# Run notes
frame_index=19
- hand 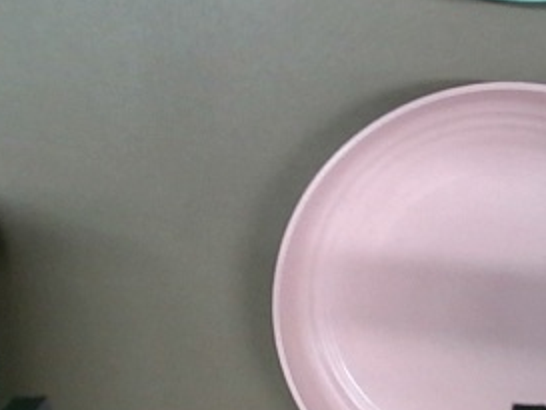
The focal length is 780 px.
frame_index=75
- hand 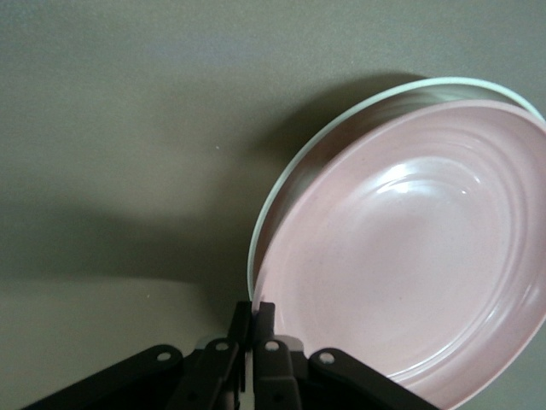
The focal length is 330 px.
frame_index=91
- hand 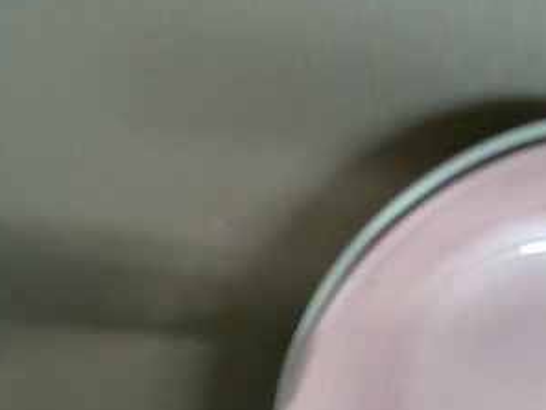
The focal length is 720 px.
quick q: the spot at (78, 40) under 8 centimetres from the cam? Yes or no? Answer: no
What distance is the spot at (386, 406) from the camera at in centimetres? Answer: 21.8
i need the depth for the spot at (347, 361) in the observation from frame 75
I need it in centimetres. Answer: 10.8
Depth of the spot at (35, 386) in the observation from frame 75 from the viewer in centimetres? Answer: 20.3
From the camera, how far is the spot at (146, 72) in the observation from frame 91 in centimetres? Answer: 19.5
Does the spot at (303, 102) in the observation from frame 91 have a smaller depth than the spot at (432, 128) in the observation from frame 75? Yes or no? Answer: no
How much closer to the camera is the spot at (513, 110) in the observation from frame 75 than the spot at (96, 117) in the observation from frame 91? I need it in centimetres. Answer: 5.1
